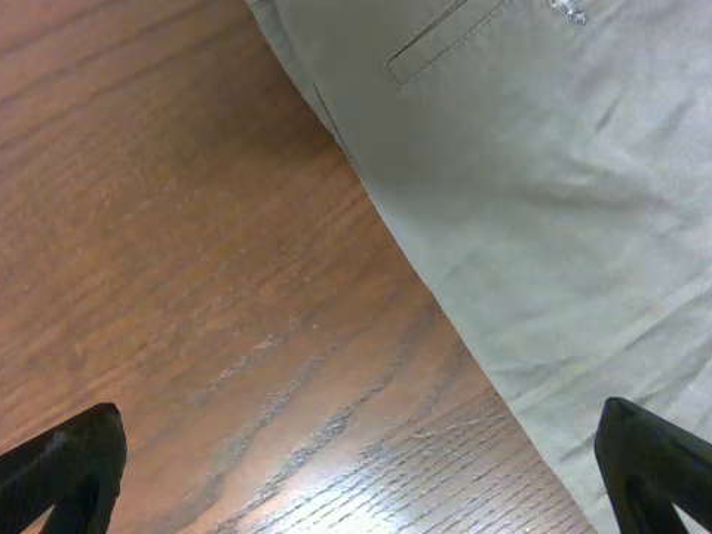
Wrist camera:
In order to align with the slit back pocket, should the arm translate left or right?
Right.
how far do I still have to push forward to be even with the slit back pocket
Around 138 mm.
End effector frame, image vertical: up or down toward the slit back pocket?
Up.
